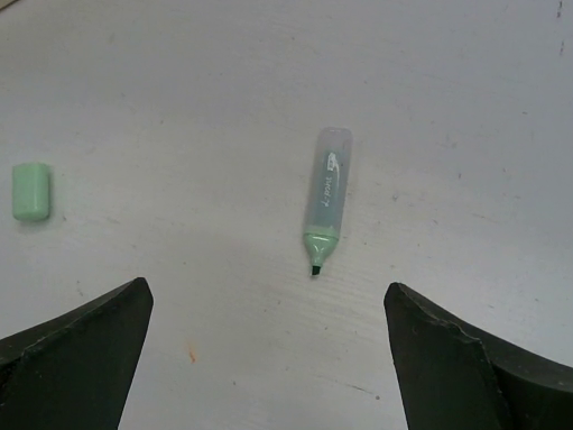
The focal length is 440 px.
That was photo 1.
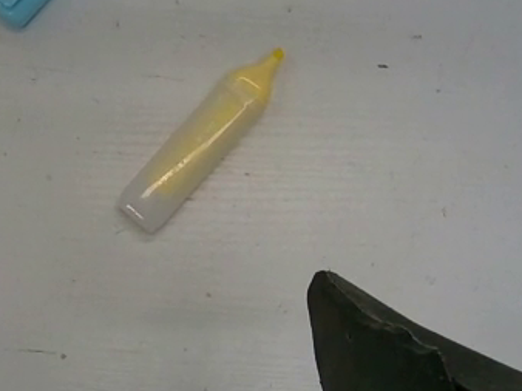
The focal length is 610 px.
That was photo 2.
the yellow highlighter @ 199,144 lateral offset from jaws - 1.8 centimeters right
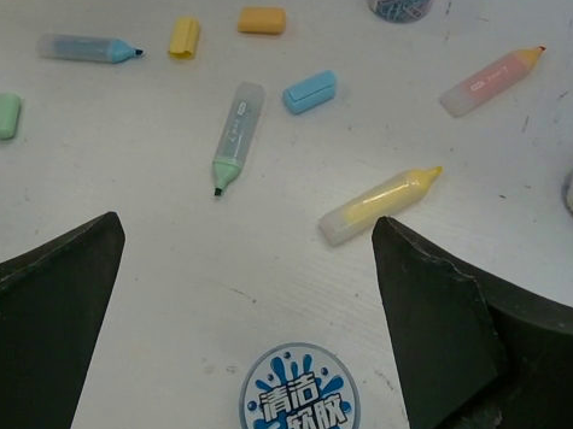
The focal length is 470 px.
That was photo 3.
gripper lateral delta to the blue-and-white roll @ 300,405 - 2.4 centimeters right
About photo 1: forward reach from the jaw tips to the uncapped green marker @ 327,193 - 12.9 centimeters
